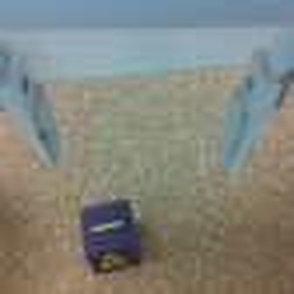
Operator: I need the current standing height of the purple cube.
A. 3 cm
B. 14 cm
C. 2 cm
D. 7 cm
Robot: A.
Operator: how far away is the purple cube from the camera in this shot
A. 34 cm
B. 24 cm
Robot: B.
